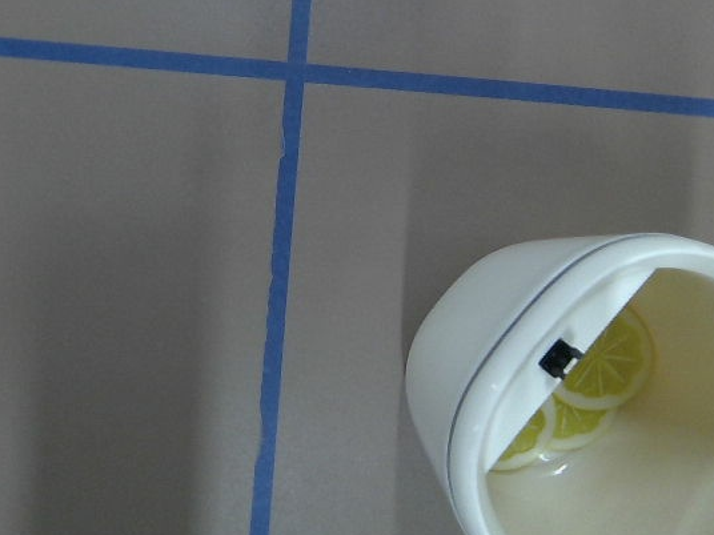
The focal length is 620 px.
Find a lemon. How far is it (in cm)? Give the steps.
Location: (612, 371)
Edge pixels: (581, 409), (645, 330)
Size in pixels = √((645 - 581)² + (409 - 330)²) = 102 px
Real size ≈ 5.4 cm
Depth = focal length × real size / size in pixels = 620 × 5.4 / 102 = 32.8 cm
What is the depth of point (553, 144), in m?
0.336
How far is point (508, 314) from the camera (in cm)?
21.3
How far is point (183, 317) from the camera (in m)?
0.324
